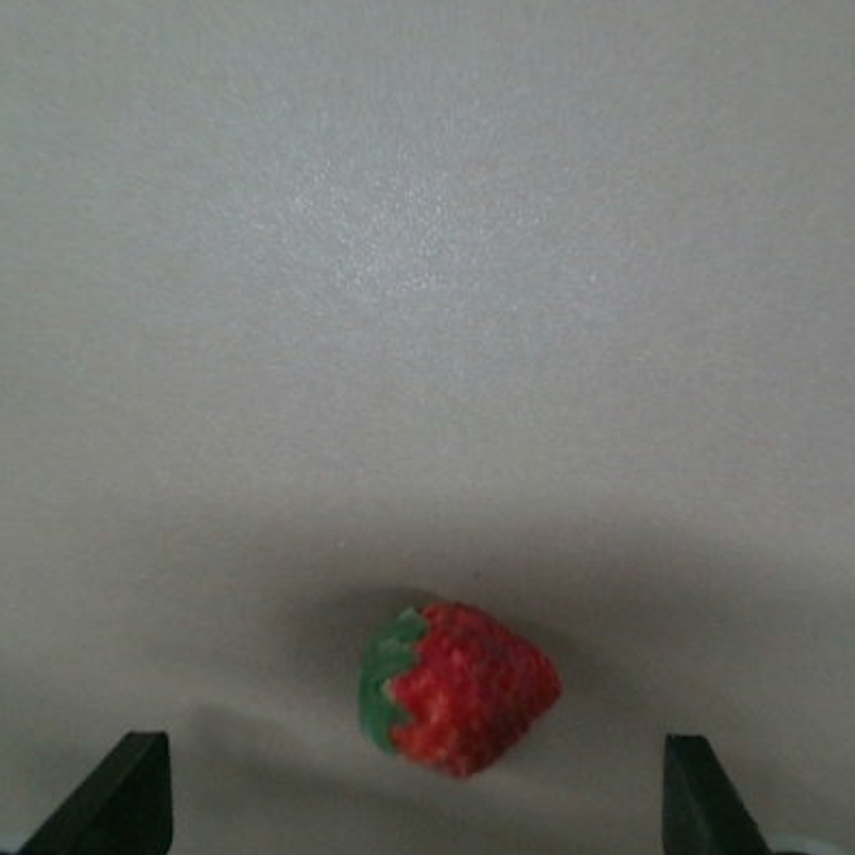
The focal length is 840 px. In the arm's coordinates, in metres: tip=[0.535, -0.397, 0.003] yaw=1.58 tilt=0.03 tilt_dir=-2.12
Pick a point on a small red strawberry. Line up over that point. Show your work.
Small red strawberry: pixel (455, 685)
Going straight down, the gripper lands at: (423, 734)
Offset right in the picture ≈ 0.008 m
Offset up in the picture ≈ 0.020 m
Picture right, in the arm's axes = (cos(yaw), sin(yaw)) = (cos(1.58), sin(1.58)) = (-0.009, 1.000)
Picture up, in the arm's axes = (-sin(yaw), cos(yaw)) = (-1.000, -0.009)
Move = offset right * picture right + offset up * picture up = 0.008 * (-0.009, 1.000) + 0.020 * (-1.000, -0.009) = (-0.020, 0.008) m
New position = tip + move = (0.535, -0.397) + (-0.020, 0.008) = (0.515, -0.389) m
Length of the move = sqrt((-0.020)^2 + 0.008^2) = 0.022 m
Already lined up (within 0.02 m)? 0.022 >= 0.02, so no
